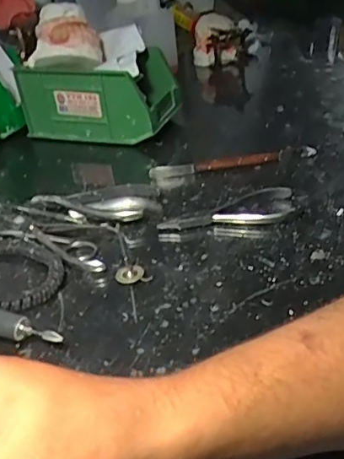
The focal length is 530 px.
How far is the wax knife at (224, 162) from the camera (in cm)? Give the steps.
Edge pixels: (148, 174), (316, 151)
Real span parallel to the image plane ≈ 17.7 cm
Span in pixels = √((316 − 148)² + (174 − 151)²) = 170 px
Depth = focal length × real span ÷ span in pixels = 530 × 17.7 ÷ 170 = 55.2 cm
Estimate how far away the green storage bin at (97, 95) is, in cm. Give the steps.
Edge pixels: (23, 113), (180, 90)
Real span parallel to the image plane ≈ 19.5 cm
Span in pixels = √((180 − 23)² + (113 − 90)²) = 159 px
Depth = focal length × real span ÷ span in pixels = 530 × 19.5 ÷ 159 = 65.0 cm
